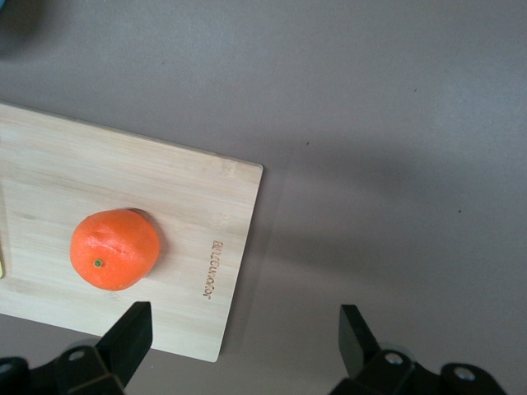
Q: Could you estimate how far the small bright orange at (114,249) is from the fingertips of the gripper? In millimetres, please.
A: 164 millimetres.
